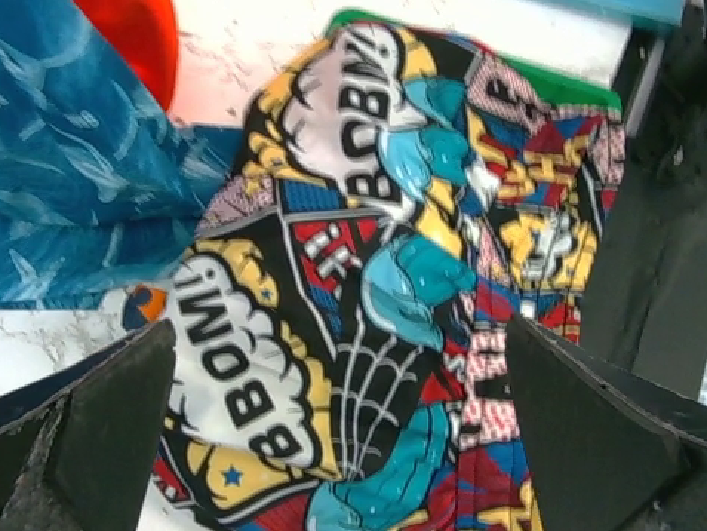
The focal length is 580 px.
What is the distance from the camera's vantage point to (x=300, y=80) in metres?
0.416

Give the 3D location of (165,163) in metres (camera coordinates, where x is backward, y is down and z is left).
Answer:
(-0.346, -0.061, 0.113)

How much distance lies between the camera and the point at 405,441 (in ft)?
1.072

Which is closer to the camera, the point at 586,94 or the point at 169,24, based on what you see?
the point at 169,24

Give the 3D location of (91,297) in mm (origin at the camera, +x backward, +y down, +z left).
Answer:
(-447, 25, 204)

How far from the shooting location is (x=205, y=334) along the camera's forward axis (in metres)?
0.318

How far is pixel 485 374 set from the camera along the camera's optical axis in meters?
0.336

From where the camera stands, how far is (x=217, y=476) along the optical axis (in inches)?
12.89

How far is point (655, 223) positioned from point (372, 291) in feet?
0.979

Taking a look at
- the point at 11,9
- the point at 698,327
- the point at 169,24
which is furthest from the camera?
the point at 698,327

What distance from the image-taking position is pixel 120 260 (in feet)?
1.474

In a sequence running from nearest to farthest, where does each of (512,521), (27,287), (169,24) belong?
(512,521) < (169,24) < (27,287)

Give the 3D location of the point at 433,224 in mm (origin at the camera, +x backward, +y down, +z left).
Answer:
(-352, -25, -48)

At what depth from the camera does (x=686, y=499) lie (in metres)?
0.069

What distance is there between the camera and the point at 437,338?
0.339m

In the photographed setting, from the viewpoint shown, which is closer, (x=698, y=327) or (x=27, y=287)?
(x=27, y=287)

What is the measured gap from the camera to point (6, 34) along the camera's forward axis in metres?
0.243

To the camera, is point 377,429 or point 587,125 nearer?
point 377,429

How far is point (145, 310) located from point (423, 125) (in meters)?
0.214

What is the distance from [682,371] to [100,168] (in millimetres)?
437

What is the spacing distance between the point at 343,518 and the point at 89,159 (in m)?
0.248

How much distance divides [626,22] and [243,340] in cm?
49.8

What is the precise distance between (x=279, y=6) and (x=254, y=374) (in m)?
0.395
